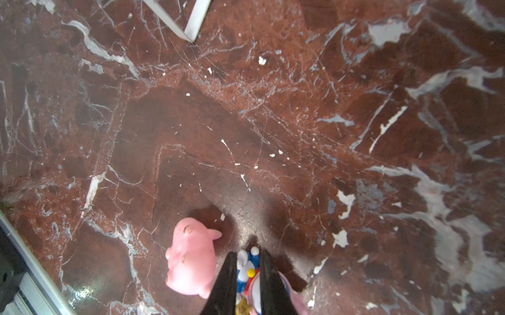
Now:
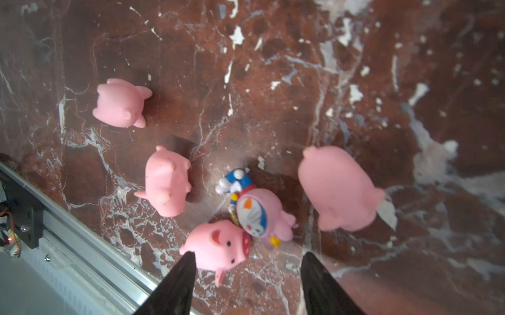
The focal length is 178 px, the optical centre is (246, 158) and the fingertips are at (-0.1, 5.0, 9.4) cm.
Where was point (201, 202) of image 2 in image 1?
out of view
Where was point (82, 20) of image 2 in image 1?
[156, 117]
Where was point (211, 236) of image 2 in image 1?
out of view
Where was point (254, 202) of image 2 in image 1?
out of view
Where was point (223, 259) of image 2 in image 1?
out of view
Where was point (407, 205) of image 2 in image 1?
out of view
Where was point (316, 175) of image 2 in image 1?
out of view
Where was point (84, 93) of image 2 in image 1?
[132, 185]
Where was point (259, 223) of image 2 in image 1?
out of view
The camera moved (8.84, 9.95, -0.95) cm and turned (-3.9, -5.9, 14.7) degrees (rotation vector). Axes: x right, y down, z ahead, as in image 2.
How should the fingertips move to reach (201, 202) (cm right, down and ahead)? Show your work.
Same point in image 1: out of view, so can't triangulate
Estimated depth ≈ 14.9 cm
Right of the camera ≈ -3.7 cm
Down from the camera ≈ 3.4 cm
From the fingertips = (right, down, depth) − fingertips = (-3.7, 3.4, 14.9) − (-0.1, 5.0, 9.4) = (-3.6, -1.6, 5.5) cm
If I closed now, would that point be between the fingertips? no
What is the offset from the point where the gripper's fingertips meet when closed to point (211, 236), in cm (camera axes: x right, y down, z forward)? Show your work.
Same point in image 1: out of view, so can't triangulate
Estimated depth ≈ 12.0 cm
Right of the camera ≈ -2.3 cm
Down from the camera ≈ 4.9 cm
From the fingertips = (right, down, depth) − fingertips = (-2.3, 4.9, 12.0) − (-0.1, 5.0, 9.4) = (-2.2, -0.1, 2.6) cm
If I closed now, would that point be between the fingertips? no
